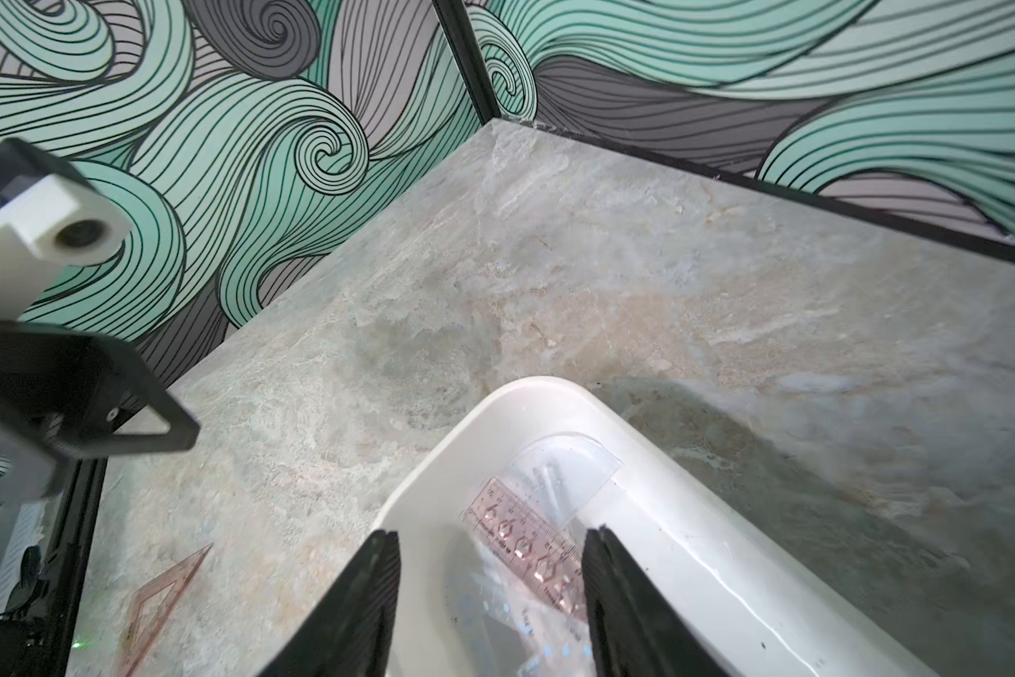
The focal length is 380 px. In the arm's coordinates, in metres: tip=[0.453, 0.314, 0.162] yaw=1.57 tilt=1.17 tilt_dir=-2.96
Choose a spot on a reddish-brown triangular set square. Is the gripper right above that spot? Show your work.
Reddish-brown triangular set square: pixel (165, 602)
Going straight down, the gripper lands at: (599, 609)
Offset right in the picture ~ -0.389 m
Offset up in the picture ~ 0.013 m
Picture right, in the arm's axes = (cos(yaw), sin(yaw)) = (cos(1.57), sin(1.57)) = (0.001, 1.000)
Picture up, in the arm's axes = (-sin(yaw), cos(yaw)) = (-1.000, 0.001)
Move = offset right * picture right + offset up * picture up = -0.389 * (0.001, 1.000) + 0.013 * (-1.000, 0.001) = (-0.013, -0.389) m
Goal = tip + move = (0.453, 0.314) + (-0.013, -0.389) = (0.440, -0.075) m
Length of the move = sqrt((-0.013)**2 + (-0.389)**2) = 0.389 m
Lined up (within 0.02 m)? 0.389 >= 0.02, so no
